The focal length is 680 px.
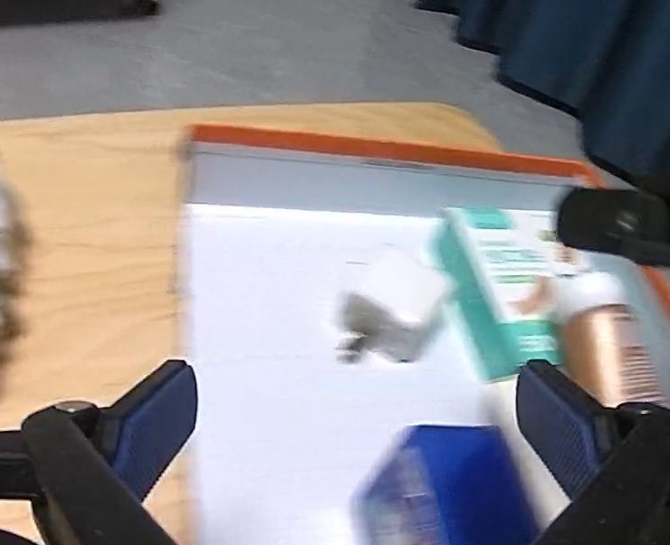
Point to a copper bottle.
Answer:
(608, 343)

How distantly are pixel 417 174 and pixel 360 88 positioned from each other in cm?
93.2

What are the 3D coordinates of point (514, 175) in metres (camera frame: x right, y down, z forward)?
(0.094, -0.051, 0.342)

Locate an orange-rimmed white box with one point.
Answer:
[388, 148]

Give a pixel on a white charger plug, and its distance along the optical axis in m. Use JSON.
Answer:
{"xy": [391, 306], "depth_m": 0.268}

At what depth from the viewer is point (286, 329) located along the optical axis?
0.928 feet

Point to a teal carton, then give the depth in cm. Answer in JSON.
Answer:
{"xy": [497, 289], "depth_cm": 28.4}

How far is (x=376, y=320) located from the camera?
10.77 inches

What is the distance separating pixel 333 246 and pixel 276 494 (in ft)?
0.44

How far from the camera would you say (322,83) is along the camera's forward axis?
3.958ft

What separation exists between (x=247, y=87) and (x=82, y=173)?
86.1 centimetres

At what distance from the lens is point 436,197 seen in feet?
1.14

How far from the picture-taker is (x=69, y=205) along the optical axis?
308mm

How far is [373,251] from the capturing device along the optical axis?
328 mm

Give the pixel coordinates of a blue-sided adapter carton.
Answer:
(443, 494)

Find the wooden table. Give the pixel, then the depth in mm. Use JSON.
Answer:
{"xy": [71, 160], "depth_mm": 329}

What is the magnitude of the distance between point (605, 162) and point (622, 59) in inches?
8.12

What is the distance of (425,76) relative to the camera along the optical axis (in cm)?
131.1

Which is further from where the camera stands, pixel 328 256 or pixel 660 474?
pixel 328 256

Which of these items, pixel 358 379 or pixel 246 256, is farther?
pixel 246 256

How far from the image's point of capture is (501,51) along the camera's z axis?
1.37 m

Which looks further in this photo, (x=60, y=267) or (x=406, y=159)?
(x=406, y=159)

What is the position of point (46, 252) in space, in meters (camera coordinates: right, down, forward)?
(-0.130, -0.007, 0.284)
